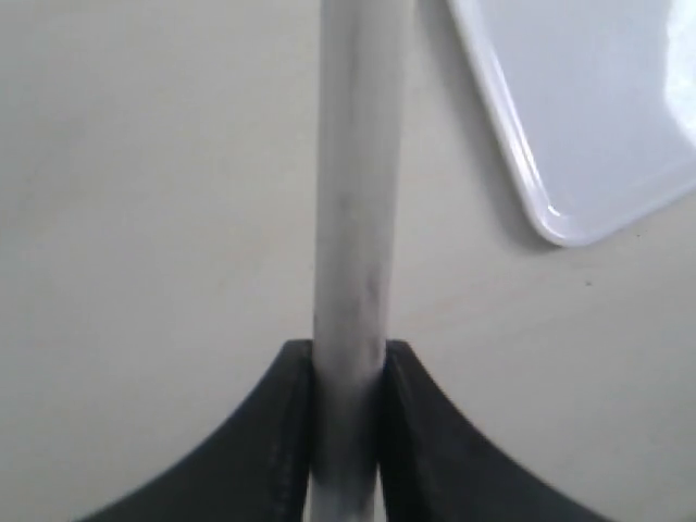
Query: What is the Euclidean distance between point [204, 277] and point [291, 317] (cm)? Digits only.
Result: 5.2
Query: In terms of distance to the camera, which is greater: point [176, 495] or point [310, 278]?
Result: point [310, 278]
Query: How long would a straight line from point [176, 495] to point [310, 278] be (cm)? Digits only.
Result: 23.8
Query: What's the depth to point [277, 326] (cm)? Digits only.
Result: 30.0
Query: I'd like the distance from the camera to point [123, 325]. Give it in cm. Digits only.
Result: 28.6
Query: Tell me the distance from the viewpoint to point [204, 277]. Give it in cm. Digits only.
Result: 29.0
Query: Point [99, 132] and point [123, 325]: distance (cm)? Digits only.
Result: 10.1
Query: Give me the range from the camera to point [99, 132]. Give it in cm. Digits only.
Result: 27.4
